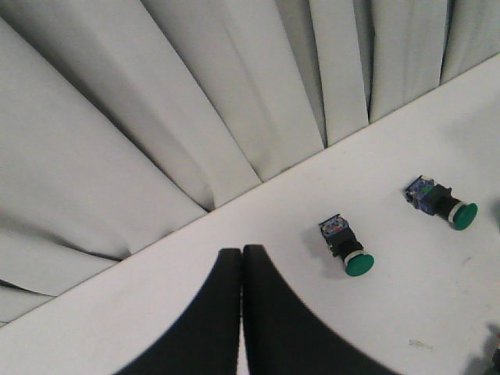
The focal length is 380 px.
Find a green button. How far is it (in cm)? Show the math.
Position in the image: (360, 265)
Edges: (347, 273), (372, 256)
Apparent size = √((372 - 347)² + (273 - 256)²) = 30 px
True size ≈ 3.7 cm
Distance = focal length · true size / apparent size = 380 · 3.7 / 30 = 46.9 cm
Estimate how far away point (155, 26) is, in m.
0.351
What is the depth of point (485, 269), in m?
0.440
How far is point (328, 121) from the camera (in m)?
0.552
